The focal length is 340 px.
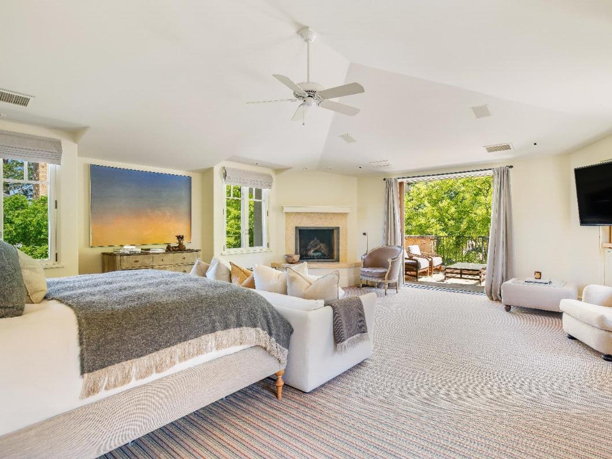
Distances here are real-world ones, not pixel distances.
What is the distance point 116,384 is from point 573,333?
4229mm

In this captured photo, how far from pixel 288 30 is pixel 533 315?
491cm

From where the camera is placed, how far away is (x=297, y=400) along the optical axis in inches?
97.0

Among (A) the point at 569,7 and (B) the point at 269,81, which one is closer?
(A) the point at 569,7

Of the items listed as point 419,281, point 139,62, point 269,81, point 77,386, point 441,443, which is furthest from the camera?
point 419,281

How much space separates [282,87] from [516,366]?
384cm

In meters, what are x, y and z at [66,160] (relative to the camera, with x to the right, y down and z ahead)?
(-3.12, -0.89, 4.58)

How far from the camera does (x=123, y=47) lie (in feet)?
10.4

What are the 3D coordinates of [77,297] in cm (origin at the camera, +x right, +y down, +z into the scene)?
(-130, 39, 200)

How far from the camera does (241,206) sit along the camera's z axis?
6955mm

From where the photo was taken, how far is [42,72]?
3305mm

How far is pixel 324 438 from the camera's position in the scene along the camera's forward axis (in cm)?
201

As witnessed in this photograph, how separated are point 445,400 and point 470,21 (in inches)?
109

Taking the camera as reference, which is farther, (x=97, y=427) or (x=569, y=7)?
(x=569, y=7)

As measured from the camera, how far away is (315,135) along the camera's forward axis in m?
5.59

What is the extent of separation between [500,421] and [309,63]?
3479 millimetres

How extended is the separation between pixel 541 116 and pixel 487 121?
23.7 inches

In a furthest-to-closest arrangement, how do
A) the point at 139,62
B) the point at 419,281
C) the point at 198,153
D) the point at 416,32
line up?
the point at 419,281 → the point at 198,153 → the point at 139,62 → the point at 416,32

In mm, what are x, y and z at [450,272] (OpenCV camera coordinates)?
(3518, 1037, 8187)

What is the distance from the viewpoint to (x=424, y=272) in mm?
8974

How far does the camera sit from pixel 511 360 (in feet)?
10.4

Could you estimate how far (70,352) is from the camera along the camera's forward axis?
158 centimetres
